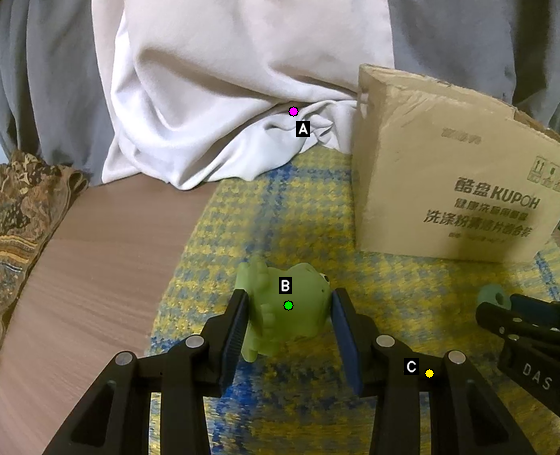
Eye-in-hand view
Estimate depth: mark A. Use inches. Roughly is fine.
14
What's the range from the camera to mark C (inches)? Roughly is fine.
2
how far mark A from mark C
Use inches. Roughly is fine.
15
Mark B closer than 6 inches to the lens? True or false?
true
